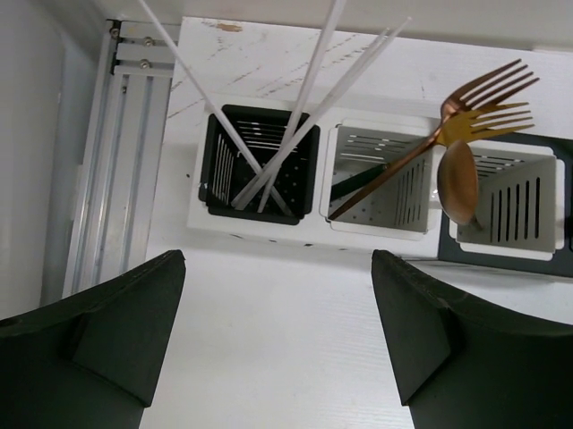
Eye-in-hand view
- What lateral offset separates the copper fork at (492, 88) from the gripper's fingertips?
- right by 14.7 cm
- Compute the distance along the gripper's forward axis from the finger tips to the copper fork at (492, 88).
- roughly 13.9 cm
